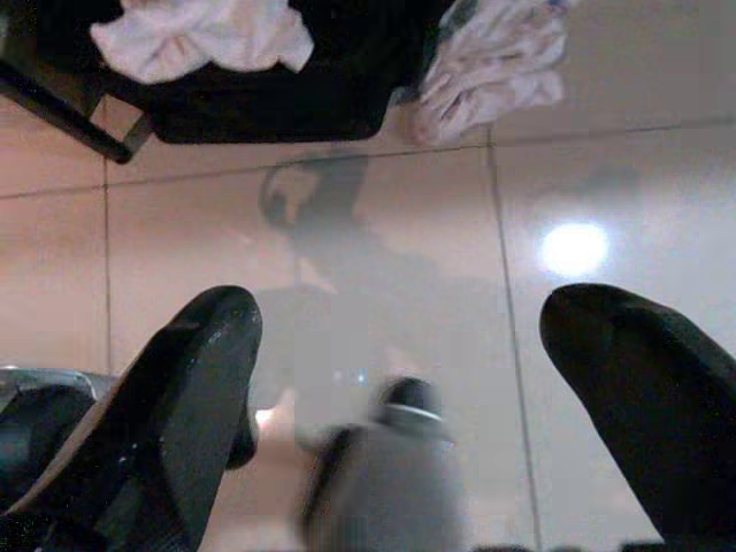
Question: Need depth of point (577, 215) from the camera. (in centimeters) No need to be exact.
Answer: 63

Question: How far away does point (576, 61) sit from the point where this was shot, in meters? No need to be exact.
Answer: 0.65

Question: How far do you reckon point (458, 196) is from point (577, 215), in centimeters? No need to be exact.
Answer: 16

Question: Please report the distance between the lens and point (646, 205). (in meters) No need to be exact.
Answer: 0.62

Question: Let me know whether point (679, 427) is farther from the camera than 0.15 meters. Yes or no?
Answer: No

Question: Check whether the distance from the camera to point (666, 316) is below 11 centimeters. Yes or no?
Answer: Yes

